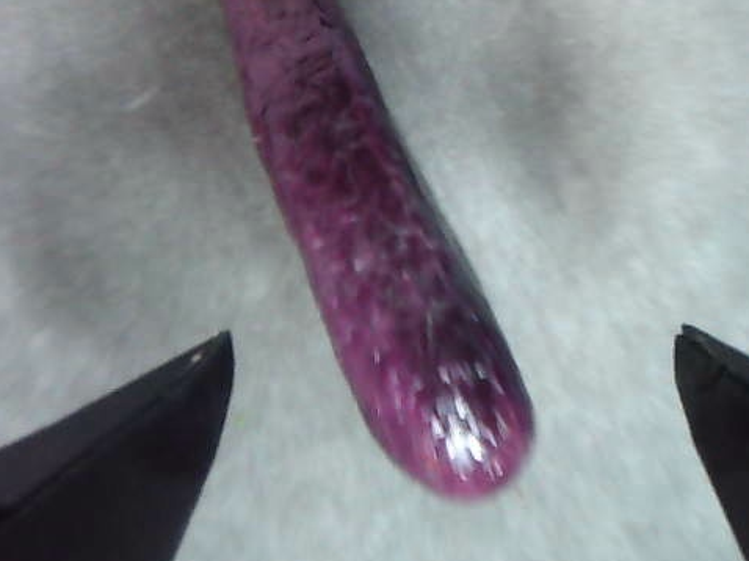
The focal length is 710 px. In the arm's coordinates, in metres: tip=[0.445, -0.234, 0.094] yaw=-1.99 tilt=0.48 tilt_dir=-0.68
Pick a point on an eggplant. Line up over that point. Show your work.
Eggplant: pixel (422, 353)
Spot straight below the gripper: (435, 337)
Gap right in the image ~ -0.004 m
Gap up in the image ~ -0.004 m
Image right, in the arm's axes = (cos(yaw), sin(yaw)) = (cos(-1.99), sin(-1.99)) = (-0.407, -0.913)
Image up, in the arm's axes = (-sin(yaw), cos(yaw)) = (0.913, -0.407)
Move = gap right * image right + gap up * image up = -0.004 * (-0.407, -0.913) + (-0.004) * (0.913, -0.407) = (-0.002, 0.005) m
Goal = tip + move = (0.445, -0.234) + (-0.002, 0.005) = (0.443, -0.229) m
Length of the move = sqrt((-0.002)**2 + 0.005**2) = 0.005 m
Lined up to begin with (within 0.02 m)? 0.005 < 0.02, so yes
